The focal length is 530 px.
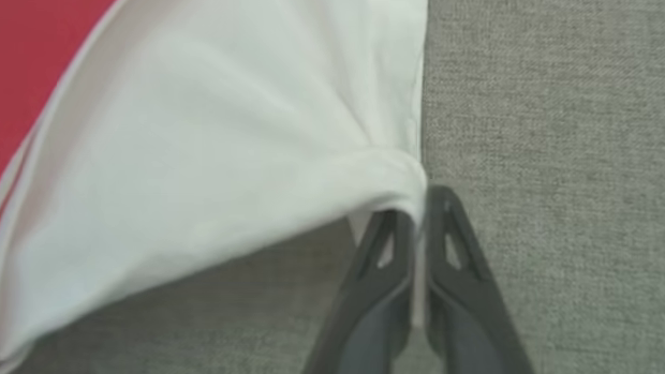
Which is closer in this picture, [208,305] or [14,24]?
[208,305]

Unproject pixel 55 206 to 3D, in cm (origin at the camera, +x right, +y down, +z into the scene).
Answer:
(-6.8, 0.5, 13.8)

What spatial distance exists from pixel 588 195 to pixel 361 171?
57 mm

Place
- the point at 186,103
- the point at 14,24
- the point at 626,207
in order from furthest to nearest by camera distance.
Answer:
the point at 14,24, the point at 186,103, the point at 626,207

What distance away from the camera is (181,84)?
14.6 centimetres

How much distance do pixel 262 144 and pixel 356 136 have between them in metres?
0.024

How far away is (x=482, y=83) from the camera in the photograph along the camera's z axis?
140 mm

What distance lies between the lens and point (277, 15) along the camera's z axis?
15.2cm

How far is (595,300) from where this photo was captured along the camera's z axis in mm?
116

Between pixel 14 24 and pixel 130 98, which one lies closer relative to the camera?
pixel 130 98

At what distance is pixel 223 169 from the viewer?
0.440 feet

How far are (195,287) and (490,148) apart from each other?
0.083 meters

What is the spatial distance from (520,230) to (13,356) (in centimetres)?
12.4

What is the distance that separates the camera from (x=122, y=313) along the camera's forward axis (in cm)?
14.0

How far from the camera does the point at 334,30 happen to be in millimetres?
147

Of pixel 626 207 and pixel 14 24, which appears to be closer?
pixel 626 207

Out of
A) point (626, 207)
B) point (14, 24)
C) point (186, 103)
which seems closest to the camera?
point (626, 207)

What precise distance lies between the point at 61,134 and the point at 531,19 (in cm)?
13.3

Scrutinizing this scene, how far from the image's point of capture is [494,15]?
148mm

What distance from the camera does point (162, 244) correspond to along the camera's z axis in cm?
12.9

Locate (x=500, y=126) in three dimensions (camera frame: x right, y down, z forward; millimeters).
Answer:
(44, -16, 134)

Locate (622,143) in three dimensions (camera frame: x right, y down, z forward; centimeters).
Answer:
(7.4, -1.1, 12.6)

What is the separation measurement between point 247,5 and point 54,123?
2.38 inches
